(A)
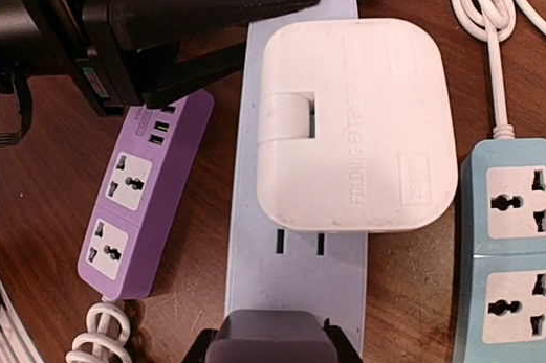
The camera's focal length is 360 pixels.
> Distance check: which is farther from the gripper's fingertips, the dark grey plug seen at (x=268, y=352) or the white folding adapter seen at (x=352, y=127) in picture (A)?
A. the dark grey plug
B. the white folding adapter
B.
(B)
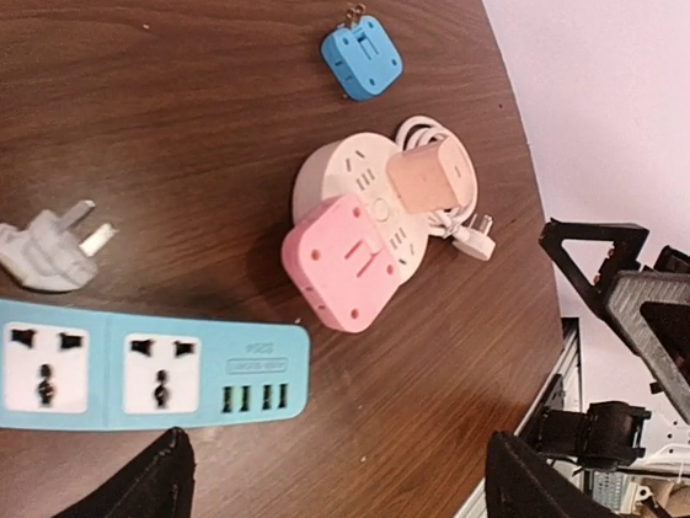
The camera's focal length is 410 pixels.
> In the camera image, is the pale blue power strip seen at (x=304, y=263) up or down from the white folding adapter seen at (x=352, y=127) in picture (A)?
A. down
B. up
A.
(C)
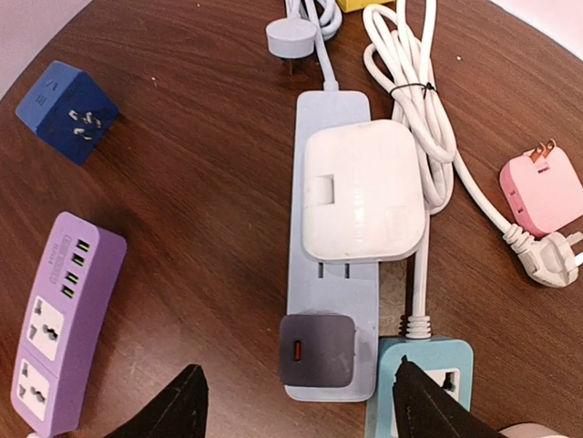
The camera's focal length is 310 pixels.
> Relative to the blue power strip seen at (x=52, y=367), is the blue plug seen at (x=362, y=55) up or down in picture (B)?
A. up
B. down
A.
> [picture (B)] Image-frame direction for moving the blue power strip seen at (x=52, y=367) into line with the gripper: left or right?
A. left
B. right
B.
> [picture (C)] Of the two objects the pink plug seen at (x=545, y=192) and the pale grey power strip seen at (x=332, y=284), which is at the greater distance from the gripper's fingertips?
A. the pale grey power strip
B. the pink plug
B.
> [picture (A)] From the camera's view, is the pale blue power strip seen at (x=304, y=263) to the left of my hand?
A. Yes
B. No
B.
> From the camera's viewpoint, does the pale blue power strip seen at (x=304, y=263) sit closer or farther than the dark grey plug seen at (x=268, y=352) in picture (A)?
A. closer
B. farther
B.
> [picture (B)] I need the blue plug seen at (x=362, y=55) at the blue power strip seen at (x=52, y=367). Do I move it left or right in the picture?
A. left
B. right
A.
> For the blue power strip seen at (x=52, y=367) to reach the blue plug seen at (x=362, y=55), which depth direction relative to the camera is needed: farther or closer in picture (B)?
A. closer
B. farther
B.
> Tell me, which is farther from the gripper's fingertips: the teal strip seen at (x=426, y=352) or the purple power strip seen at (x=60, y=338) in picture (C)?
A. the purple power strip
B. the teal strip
A.
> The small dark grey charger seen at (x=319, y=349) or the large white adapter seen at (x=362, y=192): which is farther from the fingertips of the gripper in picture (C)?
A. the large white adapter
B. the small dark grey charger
A.
